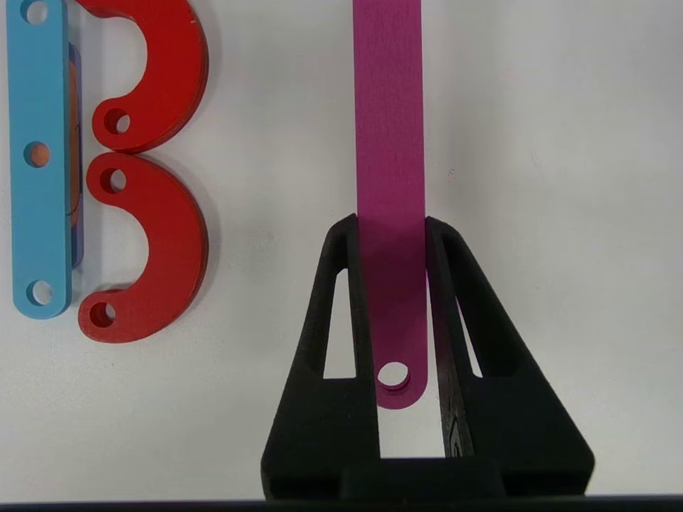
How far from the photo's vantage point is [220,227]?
18.1cm

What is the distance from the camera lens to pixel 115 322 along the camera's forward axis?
17.6 cm

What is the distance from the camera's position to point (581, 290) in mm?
176

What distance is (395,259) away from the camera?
12.4 cm

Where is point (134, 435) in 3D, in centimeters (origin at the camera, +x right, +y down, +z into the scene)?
(-8.2, 7.2, 18.6)

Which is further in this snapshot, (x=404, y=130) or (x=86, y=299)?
(x=86, y=299)

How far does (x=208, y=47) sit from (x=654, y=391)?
221 millimetres

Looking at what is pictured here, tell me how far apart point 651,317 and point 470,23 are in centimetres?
13.5

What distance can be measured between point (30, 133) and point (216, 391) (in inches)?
4.64

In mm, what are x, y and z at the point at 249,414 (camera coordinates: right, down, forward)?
(-36, 63, 184)

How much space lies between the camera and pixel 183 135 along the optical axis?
0.179 metres

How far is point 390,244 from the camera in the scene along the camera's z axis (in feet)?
0.406

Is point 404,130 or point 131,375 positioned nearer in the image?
point 404,130

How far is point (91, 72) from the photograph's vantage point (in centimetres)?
17.9

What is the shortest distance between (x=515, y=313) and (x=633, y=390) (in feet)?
0.185

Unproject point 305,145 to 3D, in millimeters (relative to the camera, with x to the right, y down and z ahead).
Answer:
(-14, -43, 178)

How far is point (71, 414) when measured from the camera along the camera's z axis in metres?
0.187

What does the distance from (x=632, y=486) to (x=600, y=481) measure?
1.4 cm

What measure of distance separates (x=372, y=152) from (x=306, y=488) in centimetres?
8.4

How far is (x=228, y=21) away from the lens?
177 mm
